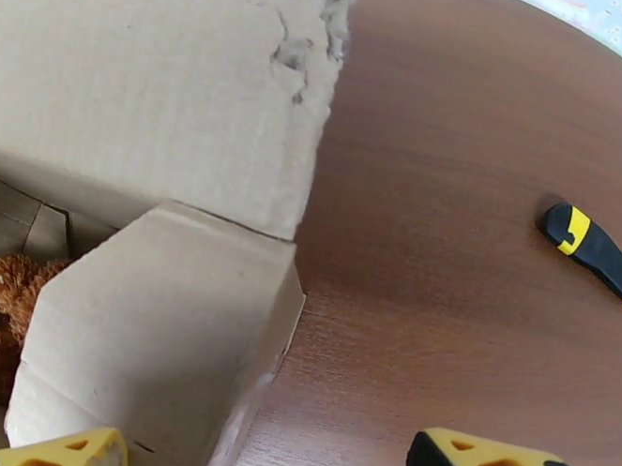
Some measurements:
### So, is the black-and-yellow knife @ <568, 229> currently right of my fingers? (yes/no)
Yes

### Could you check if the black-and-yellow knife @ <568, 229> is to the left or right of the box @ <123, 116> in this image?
right

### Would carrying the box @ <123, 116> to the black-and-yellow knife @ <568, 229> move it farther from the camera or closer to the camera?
farther

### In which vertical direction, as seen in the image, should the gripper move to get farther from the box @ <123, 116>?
down

